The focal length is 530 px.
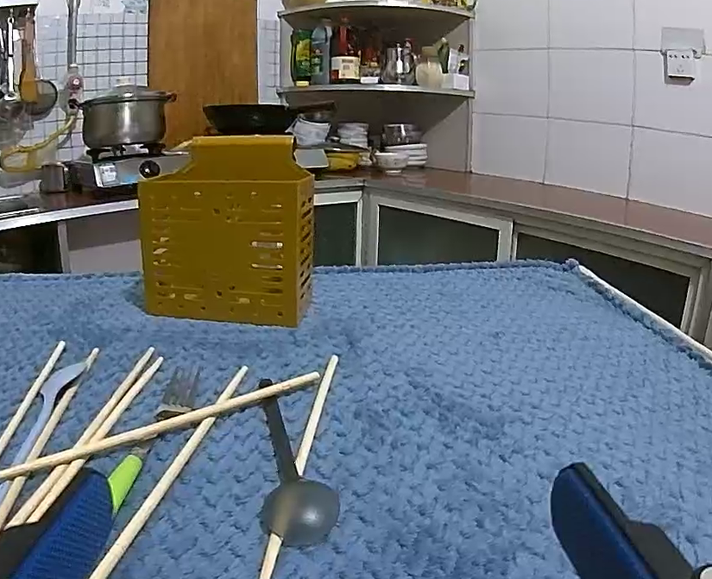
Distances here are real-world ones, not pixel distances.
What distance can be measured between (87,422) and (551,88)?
5.926 feet

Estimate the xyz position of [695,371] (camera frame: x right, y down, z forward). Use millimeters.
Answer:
(302, 69, 399)

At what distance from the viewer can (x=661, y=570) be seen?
0.064 m

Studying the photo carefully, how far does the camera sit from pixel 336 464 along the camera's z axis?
0.934 ft

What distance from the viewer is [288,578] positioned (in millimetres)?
203

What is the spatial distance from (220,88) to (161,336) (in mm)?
1629

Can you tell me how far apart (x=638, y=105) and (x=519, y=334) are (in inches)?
54.37

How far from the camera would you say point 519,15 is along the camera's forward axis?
170.2 centimetres

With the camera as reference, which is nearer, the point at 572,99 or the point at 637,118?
the point at 637,118

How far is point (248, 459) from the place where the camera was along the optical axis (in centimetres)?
28.3

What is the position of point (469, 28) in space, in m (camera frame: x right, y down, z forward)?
(0.450, -1.021, 1.877)

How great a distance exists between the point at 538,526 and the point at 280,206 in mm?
322

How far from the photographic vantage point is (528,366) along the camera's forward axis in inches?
16.25

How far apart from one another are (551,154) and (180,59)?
1.350 metres

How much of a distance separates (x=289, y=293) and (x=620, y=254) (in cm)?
84.6

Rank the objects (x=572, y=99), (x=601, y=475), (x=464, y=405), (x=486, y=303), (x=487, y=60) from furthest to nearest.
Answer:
(x=487, y=60) → (x=572, y=99) → (x=486, y=303) → (x=464, y=405) → (x=601, y=475)

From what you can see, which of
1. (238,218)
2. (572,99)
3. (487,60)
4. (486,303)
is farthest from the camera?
(487,60)

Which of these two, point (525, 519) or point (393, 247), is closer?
point (525, 519)

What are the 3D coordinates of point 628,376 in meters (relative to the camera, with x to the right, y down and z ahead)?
(0.226, 0.070, 0.395)

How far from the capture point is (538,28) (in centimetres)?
166.0

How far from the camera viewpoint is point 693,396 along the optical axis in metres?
0.357

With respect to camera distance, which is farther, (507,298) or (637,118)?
(637,118)

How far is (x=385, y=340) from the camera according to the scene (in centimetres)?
45.0
